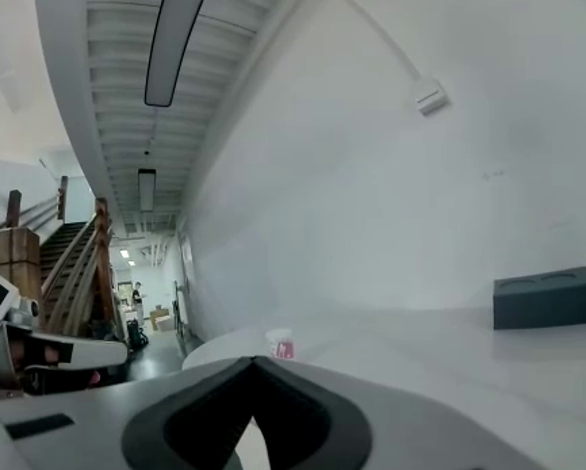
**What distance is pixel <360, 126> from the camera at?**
0.69 m

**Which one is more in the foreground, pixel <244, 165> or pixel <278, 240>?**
pixel <278, 240>

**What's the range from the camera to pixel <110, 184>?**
2.02 m

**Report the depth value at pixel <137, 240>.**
3.24 m

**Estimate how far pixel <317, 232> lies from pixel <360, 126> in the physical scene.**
0.44 m

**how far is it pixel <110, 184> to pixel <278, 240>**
2.58 m

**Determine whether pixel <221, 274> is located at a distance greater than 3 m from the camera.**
no

